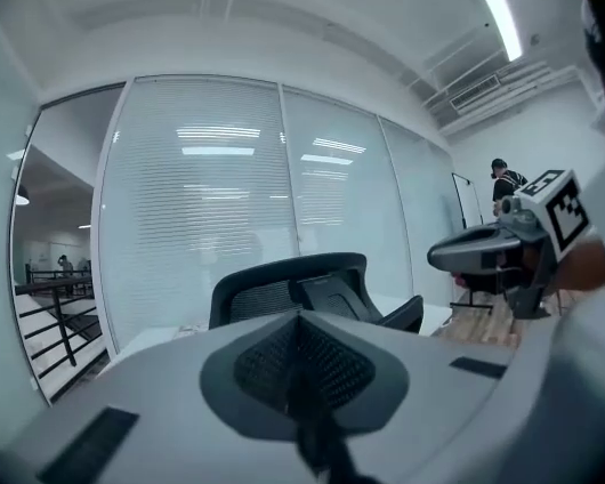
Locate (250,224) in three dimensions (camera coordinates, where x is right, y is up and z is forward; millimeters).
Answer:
(-274, 92, 879)

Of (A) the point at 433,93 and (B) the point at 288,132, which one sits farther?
(A) the point at 433,93

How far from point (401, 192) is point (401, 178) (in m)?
0.154

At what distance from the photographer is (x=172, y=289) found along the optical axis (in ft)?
2.280

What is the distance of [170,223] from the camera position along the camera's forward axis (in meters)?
0.702

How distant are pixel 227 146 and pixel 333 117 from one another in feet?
3.007

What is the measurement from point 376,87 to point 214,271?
2.541 m

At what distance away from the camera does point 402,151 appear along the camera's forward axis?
155.8 cm

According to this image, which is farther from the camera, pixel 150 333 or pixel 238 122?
pixel 238 122

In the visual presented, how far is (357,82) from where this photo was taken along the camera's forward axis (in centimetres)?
139.0

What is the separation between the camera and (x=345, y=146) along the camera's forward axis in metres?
1.207

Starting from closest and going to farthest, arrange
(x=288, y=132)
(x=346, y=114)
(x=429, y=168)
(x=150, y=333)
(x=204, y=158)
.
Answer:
(x=150, y=333), (x=204, y=158), (x=288, y=132), (x=346, y=114), (x=429, y=168)

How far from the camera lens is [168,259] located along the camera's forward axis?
0.692 m

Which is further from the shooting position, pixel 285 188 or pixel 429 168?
pixel 429 168

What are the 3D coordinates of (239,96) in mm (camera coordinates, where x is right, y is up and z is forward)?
(-413, 957, 861)

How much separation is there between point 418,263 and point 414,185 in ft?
2.632

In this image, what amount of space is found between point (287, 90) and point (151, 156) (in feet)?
3.477

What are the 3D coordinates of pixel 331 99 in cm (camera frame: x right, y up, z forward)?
(26.9, 122.7, 120.0)

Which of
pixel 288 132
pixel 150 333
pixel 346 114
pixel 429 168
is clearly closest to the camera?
pixel 150 333

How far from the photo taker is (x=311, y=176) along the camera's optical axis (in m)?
1.054

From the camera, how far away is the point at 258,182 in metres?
0.907

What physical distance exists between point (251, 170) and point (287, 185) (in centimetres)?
22.5

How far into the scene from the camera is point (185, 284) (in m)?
0.724
